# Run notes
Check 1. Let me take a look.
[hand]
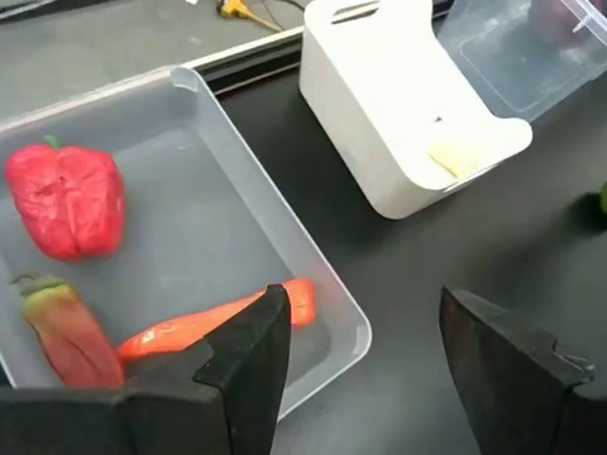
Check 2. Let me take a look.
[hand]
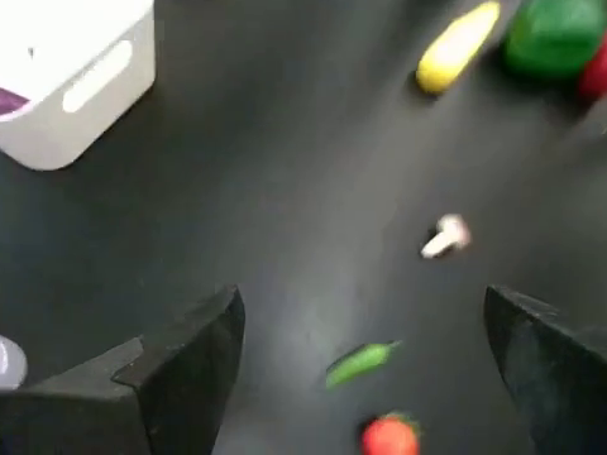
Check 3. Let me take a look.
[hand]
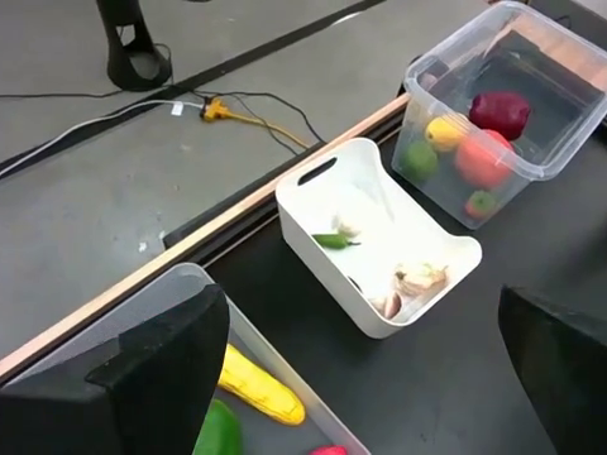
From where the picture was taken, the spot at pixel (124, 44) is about 177 cm away.
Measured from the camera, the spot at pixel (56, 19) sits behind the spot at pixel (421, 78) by 154 cm.
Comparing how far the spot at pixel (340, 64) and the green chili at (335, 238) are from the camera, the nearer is the green chili at (335, 238).
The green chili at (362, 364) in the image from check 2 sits 28 cm from the camera.
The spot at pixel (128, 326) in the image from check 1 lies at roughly 31 cm from the camera.
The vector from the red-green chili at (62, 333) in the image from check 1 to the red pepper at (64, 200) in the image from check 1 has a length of 9 cm.
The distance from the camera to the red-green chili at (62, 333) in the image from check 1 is 27 cm.
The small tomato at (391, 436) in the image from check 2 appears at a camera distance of 26 cm.
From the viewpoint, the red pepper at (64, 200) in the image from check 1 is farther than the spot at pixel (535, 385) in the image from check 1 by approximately 21 cm.
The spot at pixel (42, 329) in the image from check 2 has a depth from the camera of 27 cm.
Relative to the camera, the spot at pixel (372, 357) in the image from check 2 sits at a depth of 29 cm.
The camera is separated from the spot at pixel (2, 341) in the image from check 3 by 125 cm.
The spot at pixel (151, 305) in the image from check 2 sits 29 cm from the camera.
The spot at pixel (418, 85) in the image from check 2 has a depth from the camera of 39 cm.
